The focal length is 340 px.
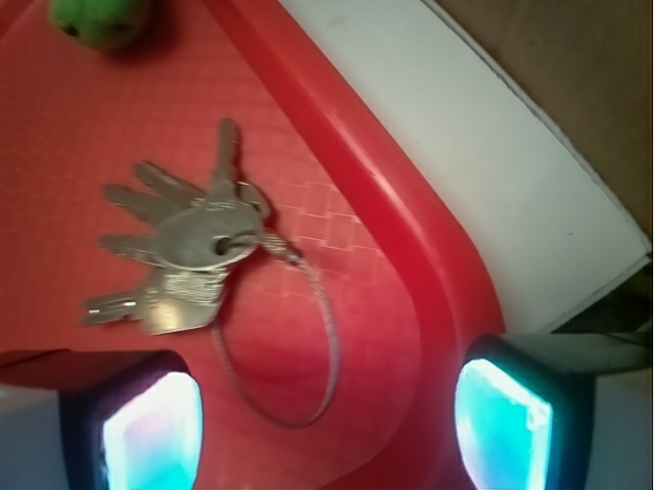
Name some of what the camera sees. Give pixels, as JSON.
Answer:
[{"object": "tray", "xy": [410, 265]}, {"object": "keys", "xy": [188, 250]}]

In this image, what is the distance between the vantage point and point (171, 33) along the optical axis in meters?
0.166

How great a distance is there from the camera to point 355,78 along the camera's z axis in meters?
0.147

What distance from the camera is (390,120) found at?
0.142m
